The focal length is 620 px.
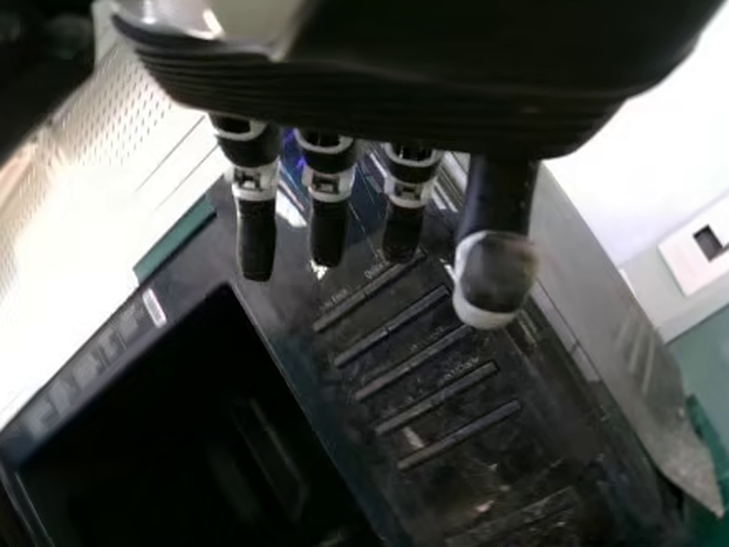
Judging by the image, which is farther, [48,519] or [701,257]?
[701,257]

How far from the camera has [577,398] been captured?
22.9 cm

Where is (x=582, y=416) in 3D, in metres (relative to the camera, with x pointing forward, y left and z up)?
(0.229, -0.085, -0.056)

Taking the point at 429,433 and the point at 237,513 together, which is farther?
the point at 237,513

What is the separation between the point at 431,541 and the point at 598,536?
73 mm

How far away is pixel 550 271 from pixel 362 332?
9.1cm

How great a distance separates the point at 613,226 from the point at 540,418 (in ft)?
1.933

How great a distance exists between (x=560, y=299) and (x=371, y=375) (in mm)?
89

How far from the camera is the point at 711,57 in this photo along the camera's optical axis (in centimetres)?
67.6

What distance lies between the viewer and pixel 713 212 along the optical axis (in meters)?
0.707

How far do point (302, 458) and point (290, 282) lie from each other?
1.469 ft

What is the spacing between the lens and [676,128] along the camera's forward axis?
27.97 inches

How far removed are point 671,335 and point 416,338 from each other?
0.583m

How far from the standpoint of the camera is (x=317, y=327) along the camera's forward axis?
26.9cm

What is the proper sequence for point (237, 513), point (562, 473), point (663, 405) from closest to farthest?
point (562, 473) < point (663, 405) < point (237, 513)

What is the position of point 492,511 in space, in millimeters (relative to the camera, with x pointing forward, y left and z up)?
(244, -53, -100)

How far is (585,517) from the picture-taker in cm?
22.9

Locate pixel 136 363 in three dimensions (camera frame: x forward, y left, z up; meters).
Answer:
(0.366, 0.141, -0.055)

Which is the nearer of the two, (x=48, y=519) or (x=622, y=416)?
(x=622, y=416)

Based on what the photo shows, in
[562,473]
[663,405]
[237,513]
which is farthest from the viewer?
[237,513]

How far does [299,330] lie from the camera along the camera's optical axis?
0.275m

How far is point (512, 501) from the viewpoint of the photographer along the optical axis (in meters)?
0.240

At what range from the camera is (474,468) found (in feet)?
0.805
